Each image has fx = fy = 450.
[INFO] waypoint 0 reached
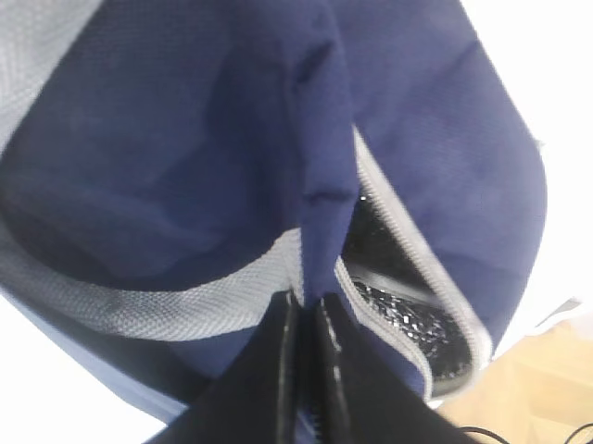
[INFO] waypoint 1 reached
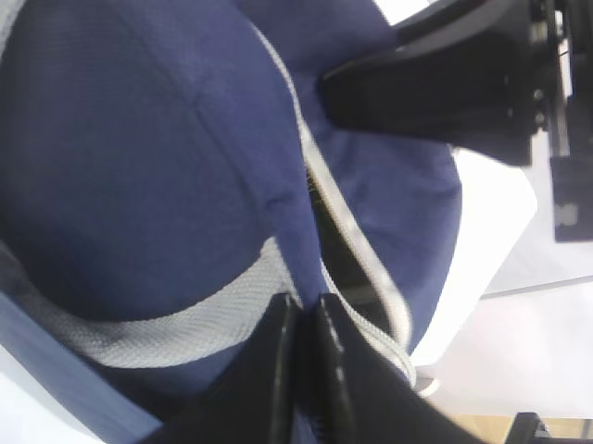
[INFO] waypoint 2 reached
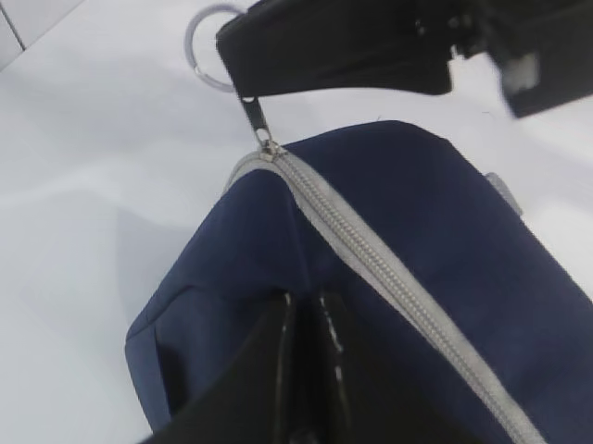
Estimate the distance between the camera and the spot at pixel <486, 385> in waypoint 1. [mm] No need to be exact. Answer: 1210
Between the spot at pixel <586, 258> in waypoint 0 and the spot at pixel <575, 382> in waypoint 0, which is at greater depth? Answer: spot at pixel <575, 382> in waypoint 0
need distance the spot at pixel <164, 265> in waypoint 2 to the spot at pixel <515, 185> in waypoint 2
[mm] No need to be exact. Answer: 338
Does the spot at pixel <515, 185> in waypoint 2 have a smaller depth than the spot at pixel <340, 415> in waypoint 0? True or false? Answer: False.
